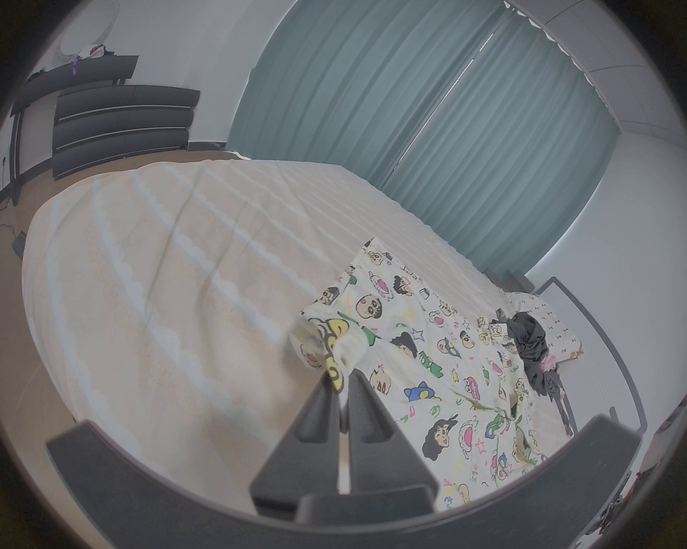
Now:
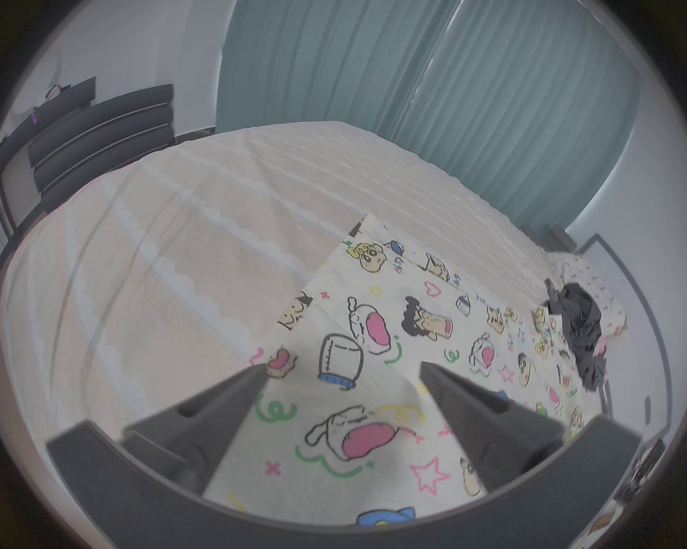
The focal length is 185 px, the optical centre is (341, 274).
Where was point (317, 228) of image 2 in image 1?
[339, 247]
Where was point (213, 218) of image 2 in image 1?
[280, 227]
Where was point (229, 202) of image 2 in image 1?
[286, 219]
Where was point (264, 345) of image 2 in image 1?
[323, 294]
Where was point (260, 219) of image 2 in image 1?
[308, 235]
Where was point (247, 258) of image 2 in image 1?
[306, 253]
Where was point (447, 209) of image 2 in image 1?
[418, 249]
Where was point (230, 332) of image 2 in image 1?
[306, 286]
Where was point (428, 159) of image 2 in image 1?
[409, 207]
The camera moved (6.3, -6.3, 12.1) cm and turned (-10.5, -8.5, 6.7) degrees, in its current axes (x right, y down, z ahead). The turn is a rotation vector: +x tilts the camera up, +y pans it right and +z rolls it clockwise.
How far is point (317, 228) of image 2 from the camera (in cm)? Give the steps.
Match in image 1: (339, 247)
Lens distortion: small
With the camera's turn undone = (339, 247) rotated by (10.5, 8.5, -6.7) degrees = (362, 209)
Parallax in x = 362 − 317 = 45 px
Pixels from centre = 362 − 341 = 21 px
Depth = (focal length × move right − pixels from centre × move ahead) ÷ parallax = (185 × 6.3 − 21 × 12.1) ÷ 45 = (1165.5 − 254.1) ÷ 45 = 911.4 ÷ 45 = 20.3 cm
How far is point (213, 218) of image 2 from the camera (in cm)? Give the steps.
Match in image 1: (280, 227)
Lens distortion: too large to triangulate
Depth ≈ 16.5 cm
